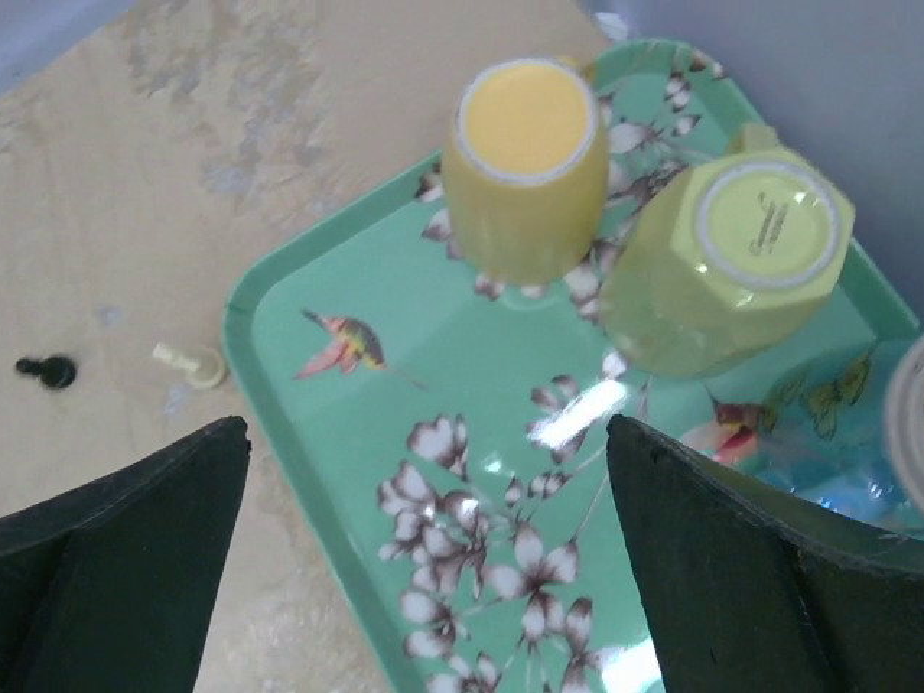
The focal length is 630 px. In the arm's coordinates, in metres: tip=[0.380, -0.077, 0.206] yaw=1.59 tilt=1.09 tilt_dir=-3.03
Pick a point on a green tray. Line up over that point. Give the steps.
Green tray: at (461, 519)
Going straight down, the gripper lands at: (486, 499)
Offset right in the picture ≈ -0.014 m
Offset up in the picture ≈ -0.010 m
Picture right, in the arm's axes = (cos(yaw), sin(yaw)) = (cos(1.59), sin(1.59)) = (-0.019, 1.000)
Picture up, in the arm's axes = (-sin(yaw), cos(yaw)) = (-1.000, -0.019)
Move = offset right × picture right + offset up × picture up = -0.014 × (-0.019, 1.000) + (-0.010) × (-1.000, -0.019) = (0.010, -0.014) m
Goal = tip + move = (0.380, -0.077) + (0.010, -0.014) = (0.390, -0.091) m
Distance to move = √(0.010² + (-0.014)²) = 0.017 m
Lined up before the move (within 0.02 m)? 0.017 < 0.02, so yes
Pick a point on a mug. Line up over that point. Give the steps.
Mug: at (526, 152)
Going straight down, the gripper lands at: (486, 499)
Offset right in the picture ≈ 0.028 m
Offset up in the picture ≈ 0.125 m
Picture right, in the arm's axes = (cos(yaw), sin(yaw)) = (cos(1.59), sin(1.59)) = (-0.019, 1.000)
Picture up, in the arm's axes = (-sin(yaw), cos(yaw)) = (-1.000, -0.019)
Move = offset right × picture right + offset up × picture up = 0.028 × (-0.019, 1.000) + 0.125 × (-1.000, -0.019) = (-0.126, 0.026) m
Goal = tip + move = (0.380, -0.077) + (-0.126, 0.026) = (0.254, -0.051) m
Distance to move = √((-0.126)² + 0.026²) = 0.129 m
Lined up before the move (within 0.02 m)? 0.129 ≥ 0.02, so no
